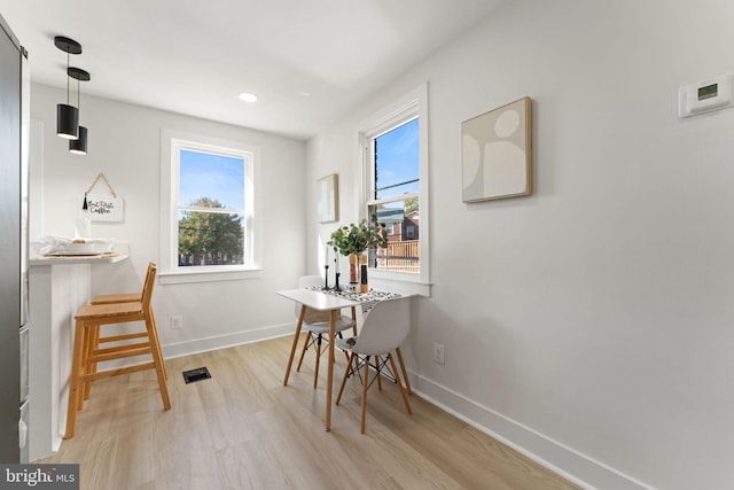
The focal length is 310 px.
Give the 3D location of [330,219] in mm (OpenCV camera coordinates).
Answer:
(-389, -272, 3338)

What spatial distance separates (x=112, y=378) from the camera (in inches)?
103

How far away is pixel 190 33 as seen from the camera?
195 centimetres

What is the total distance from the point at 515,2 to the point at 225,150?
2943mm

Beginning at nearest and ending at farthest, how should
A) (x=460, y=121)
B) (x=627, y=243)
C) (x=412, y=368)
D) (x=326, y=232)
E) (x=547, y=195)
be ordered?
(x=627, y=243) < (x=547, y=195) < (x=460, y=121) < (x=412, y=368) < (x=326, y=232)

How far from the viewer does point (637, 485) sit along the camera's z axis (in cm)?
129

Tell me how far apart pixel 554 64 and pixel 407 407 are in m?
2.13

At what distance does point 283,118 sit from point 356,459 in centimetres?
304

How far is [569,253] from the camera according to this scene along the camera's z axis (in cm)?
151

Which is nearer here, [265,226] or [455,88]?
[455,88]

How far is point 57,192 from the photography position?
2.57 meters

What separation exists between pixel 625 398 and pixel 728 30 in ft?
4.76

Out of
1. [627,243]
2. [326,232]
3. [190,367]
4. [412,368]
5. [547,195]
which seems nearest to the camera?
[627,243]

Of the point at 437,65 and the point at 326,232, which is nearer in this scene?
the point at 437,65

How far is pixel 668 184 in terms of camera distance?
4.02 ft

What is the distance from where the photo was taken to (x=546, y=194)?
1.59 m

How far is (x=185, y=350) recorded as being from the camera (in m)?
3.12

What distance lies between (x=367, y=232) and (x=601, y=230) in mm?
1493

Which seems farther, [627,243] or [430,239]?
[430,239]

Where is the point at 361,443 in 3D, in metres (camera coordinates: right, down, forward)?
(-0.03, 1.12, 1.76)

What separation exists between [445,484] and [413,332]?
103cm

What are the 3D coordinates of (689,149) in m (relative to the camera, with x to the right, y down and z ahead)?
(1.23, -0.36, 1.18)

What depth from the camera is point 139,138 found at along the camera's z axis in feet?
9.54
